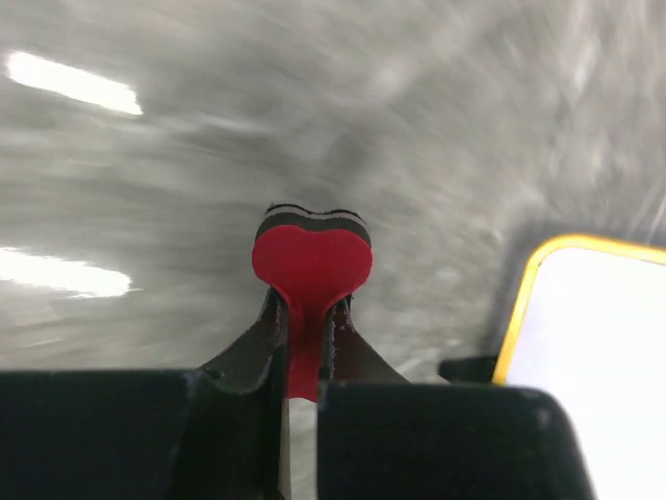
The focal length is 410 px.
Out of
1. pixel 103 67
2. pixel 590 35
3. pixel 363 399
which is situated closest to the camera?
pixel 363 399

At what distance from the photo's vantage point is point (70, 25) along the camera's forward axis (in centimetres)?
12.9

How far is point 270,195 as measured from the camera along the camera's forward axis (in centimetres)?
16.7

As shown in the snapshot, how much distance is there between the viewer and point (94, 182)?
0.145 metres

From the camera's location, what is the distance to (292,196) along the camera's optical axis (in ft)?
0.560

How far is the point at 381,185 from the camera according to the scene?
0.183 metres

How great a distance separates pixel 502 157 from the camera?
7.83 inches

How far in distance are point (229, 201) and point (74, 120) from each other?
0.059 metres

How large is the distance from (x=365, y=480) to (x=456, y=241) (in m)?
0.184

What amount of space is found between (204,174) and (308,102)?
0.050 metres

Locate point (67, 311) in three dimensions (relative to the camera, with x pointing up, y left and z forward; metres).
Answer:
(-0.023, 0.102, 0.156)

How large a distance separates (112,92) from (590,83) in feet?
0.712

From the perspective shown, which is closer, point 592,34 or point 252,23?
point 252,23

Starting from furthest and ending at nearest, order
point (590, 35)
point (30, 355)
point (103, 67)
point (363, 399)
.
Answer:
point (590, 35), point (30, 355), point (103, 67), point (363, 399)

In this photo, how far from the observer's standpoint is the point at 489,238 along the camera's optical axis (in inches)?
8.34

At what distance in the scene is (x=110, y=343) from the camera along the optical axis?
0.165 metres

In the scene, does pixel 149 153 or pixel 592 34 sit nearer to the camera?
pixel 149 153

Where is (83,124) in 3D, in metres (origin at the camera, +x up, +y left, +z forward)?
(0.044, 0.085, 0.139)

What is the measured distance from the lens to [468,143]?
7.50 inches

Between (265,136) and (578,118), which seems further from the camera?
(578,118)

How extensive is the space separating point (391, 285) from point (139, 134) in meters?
0.128

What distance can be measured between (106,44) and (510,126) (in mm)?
172

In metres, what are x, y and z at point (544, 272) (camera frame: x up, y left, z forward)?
(-0.009, -0.102, 0.194)
